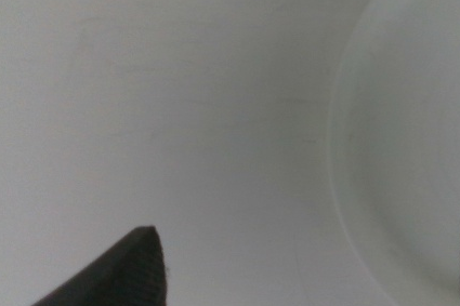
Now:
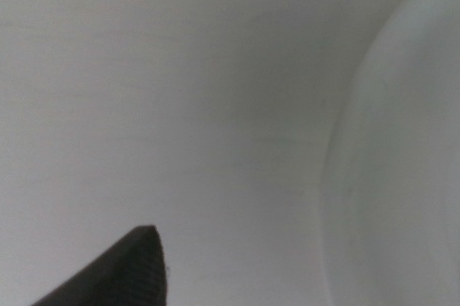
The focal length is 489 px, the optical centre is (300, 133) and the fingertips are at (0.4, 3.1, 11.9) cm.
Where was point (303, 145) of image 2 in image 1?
[314, 104]
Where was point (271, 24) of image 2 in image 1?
[288, 14]
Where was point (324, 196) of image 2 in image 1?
[331, 143]
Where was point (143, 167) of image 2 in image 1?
[195, 123]
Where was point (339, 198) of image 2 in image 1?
[342, 142]
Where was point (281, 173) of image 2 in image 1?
[298, 126]
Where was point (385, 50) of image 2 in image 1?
[370, 28]
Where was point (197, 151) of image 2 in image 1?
[236, 111]
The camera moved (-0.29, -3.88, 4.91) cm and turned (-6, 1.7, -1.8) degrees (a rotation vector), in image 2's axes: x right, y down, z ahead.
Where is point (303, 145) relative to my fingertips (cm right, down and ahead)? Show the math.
Match in image 1: (314, 104)
Lens distortion: small
Corrected for the turn = (314, 104) rotated by (6, -1.7, 1.8) degrees = (301, 52)
Shift in y = 52 - 145 = -93 px
Pixels from centre = 52 - 133 = -81 px
Depth = (focal length × move down - pixels from centre × move ahead) / shift = (489 × (-3.88) - (-81) × 4.91) / (-93) = (-1897.32 - (-397.71)) / (-93) = -1499.61 / (-93) = 16.1 cm
Right of the camera = (x - centre x) × depth / focal length = (303 - 300) × 16.1 / 489 = 0.1 cm
Down from the camera = (y - centre y) × depth / focal length = (145 - 133) × 16.1 / 489 = 0.4 cm
Offset = (right, down, depth) - fingertips = (0.1, 0.4, 16.1) - (0.4, 3.1, 11.9) = (-0.3, -2.7, 4.2) cm
Between the fingers? no
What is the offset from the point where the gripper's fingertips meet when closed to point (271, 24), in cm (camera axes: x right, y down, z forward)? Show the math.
Match in image 1: (288, 14)
Lens distortion: small
Corrected for the turn = (288, 14) rotated by (6, -1.7, 1.8) degrees = (278, -43)
Shift in y = -43 - 24 = -67 px
Pixels from centre = -43 - 133 = -176 px
Depth = (focal length × move down - pixels from centre × move ahead) / shift = (489 × (-3.88) - (-176) × 4.91) / (-67) = (-1897.32 - (-864.16)) / (-67) = -1033.16 / (-67) = 15.4 cm
Right of the camera = (x - centre x) × depth / focal length = (271 - 300) × 15.4 / 489 = -0.9 cm
Down from the camera = (y - centre y) × depth / focal length = (24 - 133) × 15.4 / 489 = -3.4 cm
Offset = (right, down, depth) - fingertips = (-0.9, -3.4, 15.4) - (0.4, 3.1, 11.9) = (-1.3, -6.5, 3.5) cm
Between the fingers? no
